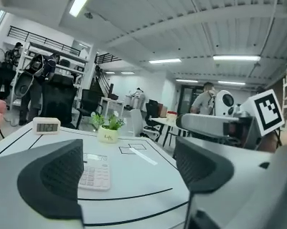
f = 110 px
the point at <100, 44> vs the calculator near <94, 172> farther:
point at <100, 44>
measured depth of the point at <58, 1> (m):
1.1
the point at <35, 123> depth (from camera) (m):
0.4
